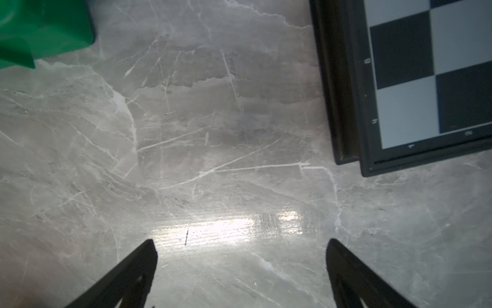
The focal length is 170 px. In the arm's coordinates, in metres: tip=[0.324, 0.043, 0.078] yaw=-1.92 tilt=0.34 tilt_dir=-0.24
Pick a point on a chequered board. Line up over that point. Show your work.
Chequered board: at (431, 37)
Where the gripper would land: (245, 199)
Error right in the image ≈ 0.112 m
Error up in the image ≈ 0.113 m
Image right, in the arm's axes = (cos(yaw), sin(yaw)) = (cos(-1.92), sin(-1.92)) = (-0.342, -0.940)
Image up, in the arm's axes = (-sin(yaw), cos(yaw)) = (0.940, -0.342)
Move = error right × image right + error up × image up = 0.112 × (-0.342, -0.940) + 0.113 × (0.940, -0.342) = (0.068, -0.144) m
New position = tip + move = (0.324, 0.043) + (0.068, -0.144) = (0.392, -0.101) m
Distance to move = √(0.068² + (-0.144)²) = 0.159 m
Already lined up (within 0.02 m)? 0.159 ≥ 0.02, so no
